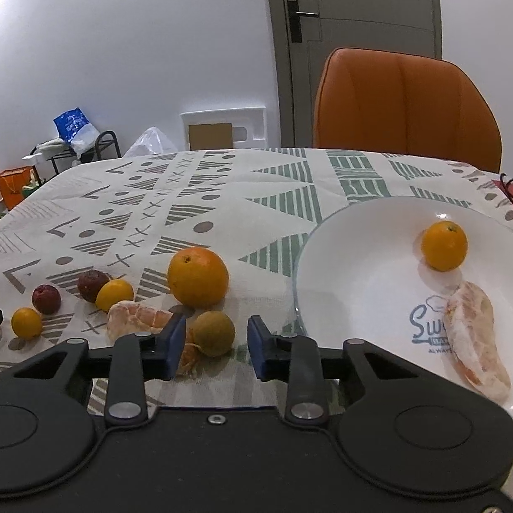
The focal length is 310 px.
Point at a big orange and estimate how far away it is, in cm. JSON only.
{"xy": [197, 274], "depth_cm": 19.7}
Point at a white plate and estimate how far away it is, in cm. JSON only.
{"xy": [361, 276], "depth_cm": 19.9}
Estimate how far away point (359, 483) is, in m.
0.035
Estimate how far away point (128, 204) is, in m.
0.348
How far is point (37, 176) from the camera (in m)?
1.876
